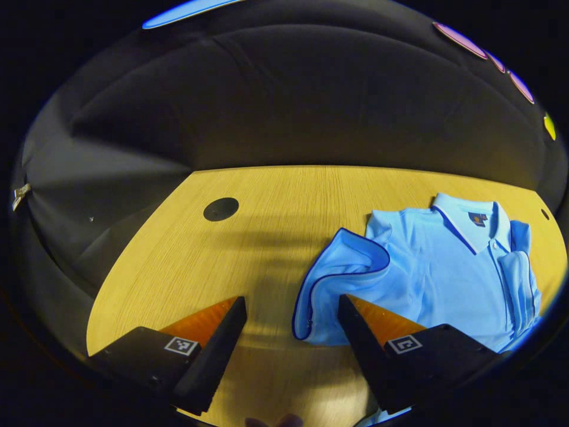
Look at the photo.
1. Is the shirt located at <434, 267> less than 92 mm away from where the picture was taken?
nope
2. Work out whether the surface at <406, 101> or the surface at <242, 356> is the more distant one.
The more distant is the surface at <406, 101>.
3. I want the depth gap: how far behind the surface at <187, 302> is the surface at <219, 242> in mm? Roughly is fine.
58 mm.
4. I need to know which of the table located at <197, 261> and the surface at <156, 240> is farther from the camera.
The surface at <156, 240> is farther.
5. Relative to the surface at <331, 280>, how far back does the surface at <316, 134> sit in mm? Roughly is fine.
Estimated 113 mm.
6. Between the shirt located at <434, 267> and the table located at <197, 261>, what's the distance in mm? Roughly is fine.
It comes to 249 mm.
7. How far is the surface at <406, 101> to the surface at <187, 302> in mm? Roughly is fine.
Somewhere around 367 mm.
